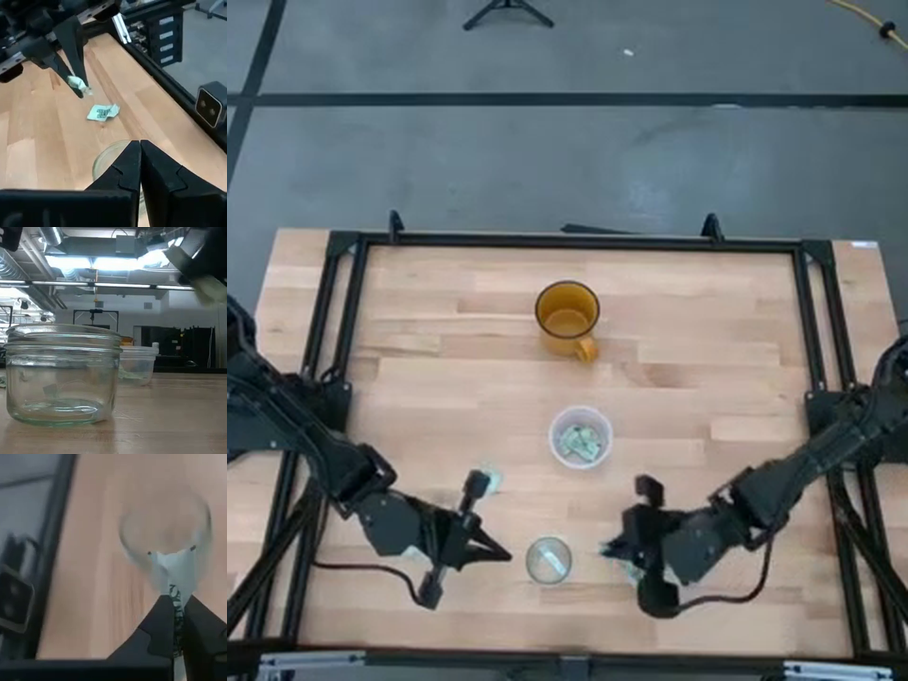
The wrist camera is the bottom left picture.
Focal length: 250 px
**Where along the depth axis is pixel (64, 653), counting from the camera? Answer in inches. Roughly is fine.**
Somewhere near 8 in.

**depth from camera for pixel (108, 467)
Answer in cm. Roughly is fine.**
Close to 32 cm.

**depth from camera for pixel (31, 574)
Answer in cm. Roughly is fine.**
Maybe 26 cm.

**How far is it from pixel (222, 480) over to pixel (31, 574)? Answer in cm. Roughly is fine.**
Straight line: 21 cm.

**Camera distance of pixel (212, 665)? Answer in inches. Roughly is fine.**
Depth: 2 in.

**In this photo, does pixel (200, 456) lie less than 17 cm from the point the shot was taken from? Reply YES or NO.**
NO

